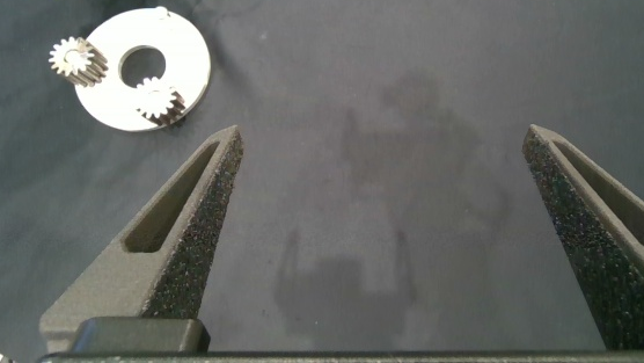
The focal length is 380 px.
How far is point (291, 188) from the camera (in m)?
0.373
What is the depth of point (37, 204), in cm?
36.3
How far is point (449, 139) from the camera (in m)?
0.391
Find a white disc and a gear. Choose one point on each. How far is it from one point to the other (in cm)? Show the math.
White disc: at (143, 28), depth ~ 39.6 cm
Gear: at (79, 60), depth ~ 36.2 cm
Difference across the image ~ 6.1 cm
Depth difference = 39.6 - 36.2 = 3.4 cm
Straight-line distance = sqrt(difference across the image**2 + depth difference**2) = sqrt(6.1**2 + 3.4**2) = 7.0 cm
